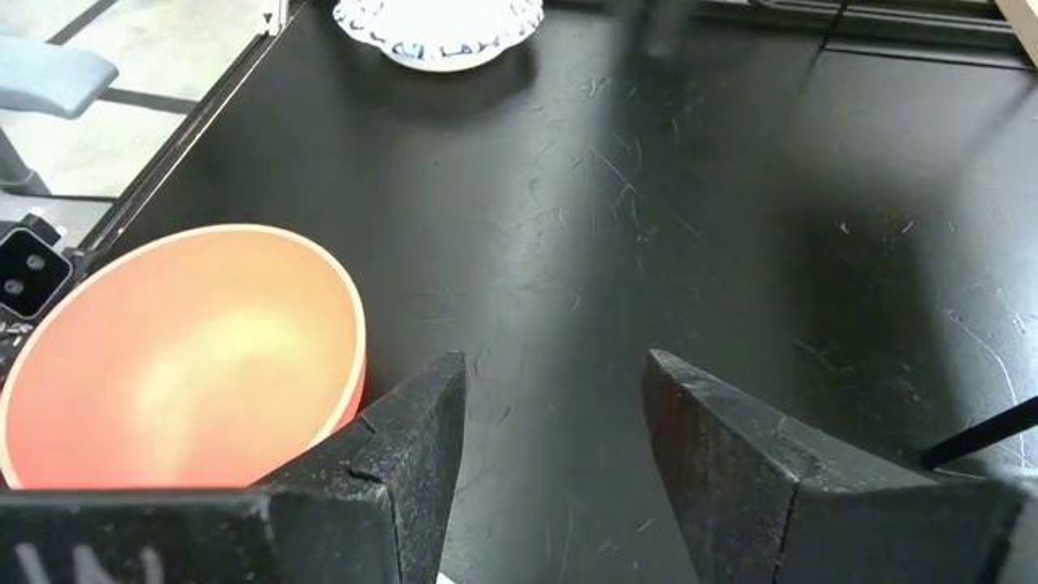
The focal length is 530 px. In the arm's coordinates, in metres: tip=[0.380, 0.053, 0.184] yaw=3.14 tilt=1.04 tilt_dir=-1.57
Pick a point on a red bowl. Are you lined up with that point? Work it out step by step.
Red bowl: at (185, 378)
Spot straight below the gripper: (541, 568)
Gap right in the picture ≈ -0.193 m
Gap up in the picture ≈ 0.090 m
Picture right, in the arm's axes = (cos(yaw), sin(yaw)) = (cos(3.14), sin(3.14)) = (-1.000, 0.002)
Picture up, in the arm's axes = (-sin(yaw), cos(yaw)) = (-0.002, -1.000)
Move = gap right × picture right + gap up × picture up = -0.193 × (-1.000, 0.002) + 0.090 × (-0.002, -1.000) = (0.193, -0.090) m
Goal = tip + move = (0.380, 0.053) + (0.193, -0.090) = (0.573, -0.037) m
Length of the move = √(0.193² + (-0.090)²) = 0.213 m
Lined up (within 0.02 m)? 0.213 ≥ 0.02, so no
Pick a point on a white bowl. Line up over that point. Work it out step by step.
White bowl: at (438, 34)
Spot straight below the gripper: (541, 568)
Gap right in the picture ≈ -0.079 m
Gap up in the picture ≈ 0.402 m
Picture right, in the arm's axes = (cos(yaw), sin(yaw)) = (cos(3.14), sin(3.14)) = (-1.000, 0.002)
Picture up, in the arm's axes = (-sin(yaw), cos(yaw)) = (-0.002, -1.000)
Move = gap right × picture right + gap up × picture up = -0.079 × (-1.000, 0.002) + 0.402 × (-0.002, -1.000) = (0.078, -0.402) m
Goal = tip + move = (0.380, 0.053) + (0.078, -0.402) = (0.458, -0.349) m
Length of the move = √(0.078² + (-0.402)²) = 0.409 m
Lined up before moving (within 0.02 m)? 0.409 ≥ 0.02, so no
